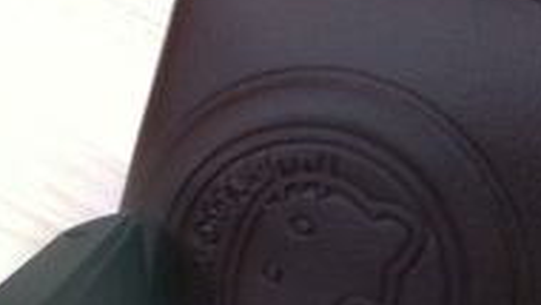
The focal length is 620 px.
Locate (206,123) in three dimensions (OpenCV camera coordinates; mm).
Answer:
(-10, -4, 100)

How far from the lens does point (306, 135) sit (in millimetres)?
93

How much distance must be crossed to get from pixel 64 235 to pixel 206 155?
0.96 inches

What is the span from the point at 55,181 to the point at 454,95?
9.6 centimetres

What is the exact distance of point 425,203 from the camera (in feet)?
0.279

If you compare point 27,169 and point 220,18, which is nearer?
point 220,18

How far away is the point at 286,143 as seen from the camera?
0.309 ft

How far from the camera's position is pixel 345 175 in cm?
9.0

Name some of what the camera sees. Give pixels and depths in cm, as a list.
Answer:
- brown leather pouch [408, 121]: 8.6 cm

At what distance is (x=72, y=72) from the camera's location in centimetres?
14.3

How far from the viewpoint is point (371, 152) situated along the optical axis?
88mm

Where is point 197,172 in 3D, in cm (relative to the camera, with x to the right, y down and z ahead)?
(-1.1, 0.3, 10.0)

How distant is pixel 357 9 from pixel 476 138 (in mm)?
25

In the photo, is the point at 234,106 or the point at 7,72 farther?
the point at 7,72

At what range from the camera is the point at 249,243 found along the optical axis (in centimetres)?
9.7

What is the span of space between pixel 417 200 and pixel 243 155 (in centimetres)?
2.8

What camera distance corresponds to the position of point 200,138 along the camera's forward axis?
0.101 meters

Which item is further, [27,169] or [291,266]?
[27,169]
